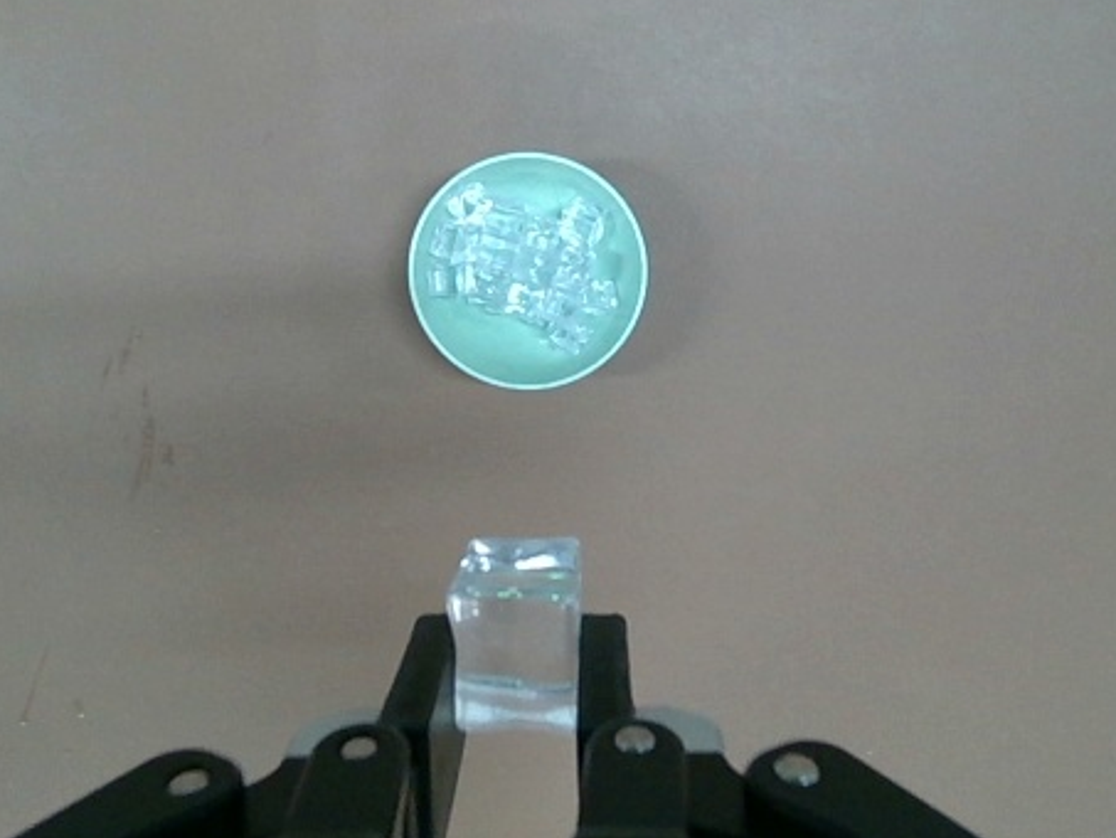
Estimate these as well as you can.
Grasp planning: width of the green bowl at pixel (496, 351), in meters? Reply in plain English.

Side to side, the width of the green bowl at pixel (496, 351) is about 0.136 meters.

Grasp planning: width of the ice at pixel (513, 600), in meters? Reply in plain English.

Side to side, the width of the ice at pixel (513, 600) is about 0.020 meters.

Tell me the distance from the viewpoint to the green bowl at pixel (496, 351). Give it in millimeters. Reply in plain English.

The depth of the green bowl at pixel (496, 351) is 568 millimeters.

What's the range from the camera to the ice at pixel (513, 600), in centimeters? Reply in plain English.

From the lens, the ice at pixel (513, 600) is about 15.6 centimeters away.

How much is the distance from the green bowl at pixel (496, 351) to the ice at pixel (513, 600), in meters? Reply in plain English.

Going straight from the green bowl at pixel (496, 351) to the ice at pixel (513, 600) covers 0.414 meters.

